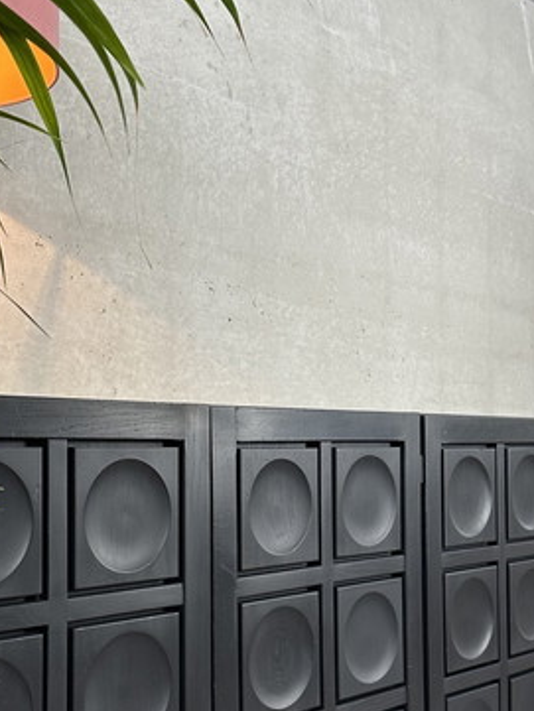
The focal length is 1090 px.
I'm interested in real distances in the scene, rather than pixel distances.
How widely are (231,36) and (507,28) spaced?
134 centimetres

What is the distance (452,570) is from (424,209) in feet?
4.16

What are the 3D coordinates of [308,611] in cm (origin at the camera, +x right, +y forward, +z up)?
(7, 193, -46)

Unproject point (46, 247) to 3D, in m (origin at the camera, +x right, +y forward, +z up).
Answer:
(-0.44, 2.17, 0.21)

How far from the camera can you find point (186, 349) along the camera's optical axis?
2.45 meters

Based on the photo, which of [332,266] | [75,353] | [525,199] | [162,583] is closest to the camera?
[162,583]

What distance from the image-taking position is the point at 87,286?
88.4 inches

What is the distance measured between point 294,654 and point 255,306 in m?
0.98

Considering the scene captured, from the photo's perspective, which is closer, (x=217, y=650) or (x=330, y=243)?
(x=217, y=650)

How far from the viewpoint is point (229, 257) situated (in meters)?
2.58

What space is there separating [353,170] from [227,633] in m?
1.57

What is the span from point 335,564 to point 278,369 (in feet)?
2.54

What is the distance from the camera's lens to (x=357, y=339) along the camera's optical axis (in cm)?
293

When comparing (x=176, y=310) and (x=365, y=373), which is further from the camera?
(x=365, y=373)

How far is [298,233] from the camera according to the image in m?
2.79

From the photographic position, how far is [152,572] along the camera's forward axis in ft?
5.40

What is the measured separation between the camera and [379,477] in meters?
2.13

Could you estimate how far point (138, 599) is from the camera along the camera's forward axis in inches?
63.6

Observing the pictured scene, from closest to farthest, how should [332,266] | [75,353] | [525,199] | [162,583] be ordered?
[162,583] < [75,353] < [332,266] < [525,199]

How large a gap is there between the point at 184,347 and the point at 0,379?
511 millimetres

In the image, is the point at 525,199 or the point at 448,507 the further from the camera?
the point at 525,199

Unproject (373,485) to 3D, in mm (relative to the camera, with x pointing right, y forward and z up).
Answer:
(206, 2117, -253)

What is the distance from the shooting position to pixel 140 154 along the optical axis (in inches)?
94.5
